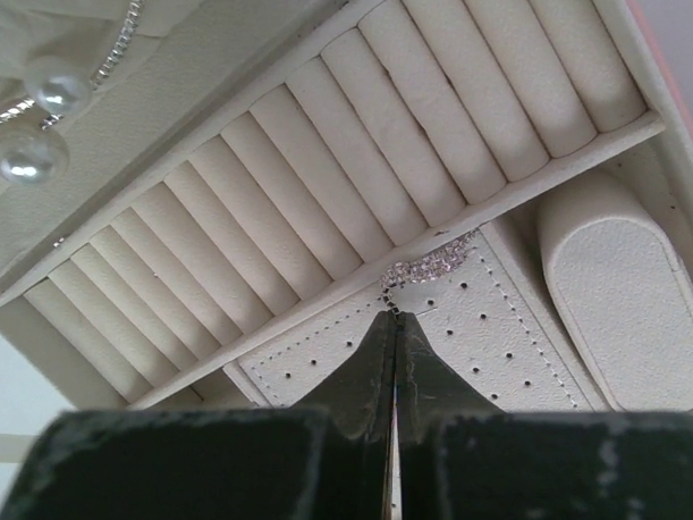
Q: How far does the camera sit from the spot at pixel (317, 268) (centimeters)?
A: Approximately 16.6 cm
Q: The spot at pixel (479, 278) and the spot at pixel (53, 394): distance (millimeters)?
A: Approximately 319 mm
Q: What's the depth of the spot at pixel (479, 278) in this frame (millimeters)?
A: Approximately 142 mm
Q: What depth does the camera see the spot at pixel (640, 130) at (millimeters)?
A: Approximately 111 mm
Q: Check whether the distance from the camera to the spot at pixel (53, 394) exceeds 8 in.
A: Yep
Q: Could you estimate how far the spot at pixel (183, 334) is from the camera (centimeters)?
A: Approximately 19.3 cm
